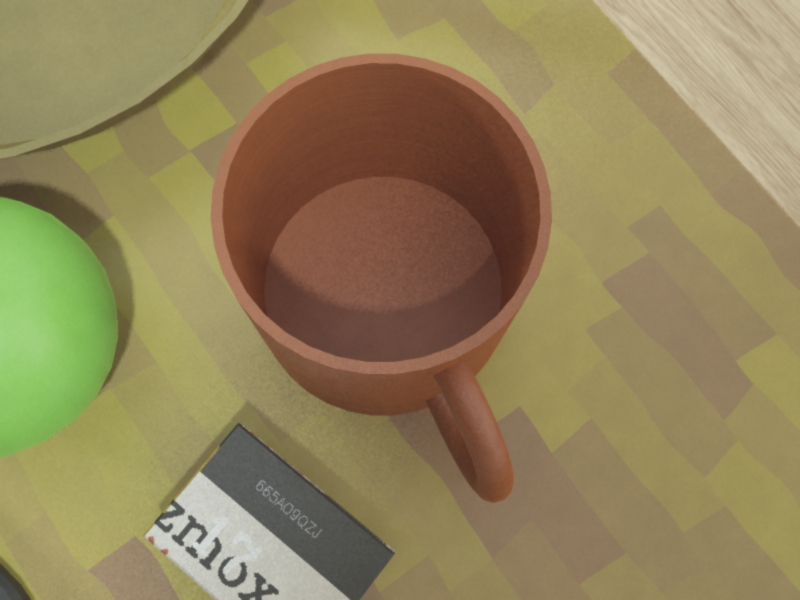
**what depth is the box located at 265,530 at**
Around 25.4 cm.

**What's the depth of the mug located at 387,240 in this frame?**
Around 30.4 cm.

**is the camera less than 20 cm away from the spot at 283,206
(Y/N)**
N.

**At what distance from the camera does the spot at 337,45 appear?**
Around 32.8 cm.

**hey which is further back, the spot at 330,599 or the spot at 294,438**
The spot at 294,438.

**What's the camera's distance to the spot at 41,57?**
Around 32.1 cm.

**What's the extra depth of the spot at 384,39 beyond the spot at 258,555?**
Around 7.6 cm.

